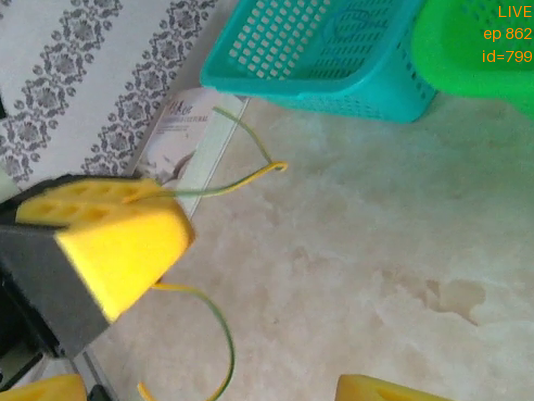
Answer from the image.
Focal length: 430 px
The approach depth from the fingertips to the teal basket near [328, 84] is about 25.6 centimetres.
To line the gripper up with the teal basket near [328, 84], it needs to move 8.7 centimetres right.
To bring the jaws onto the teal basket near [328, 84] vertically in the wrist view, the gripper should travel 3.7 centimetres up.
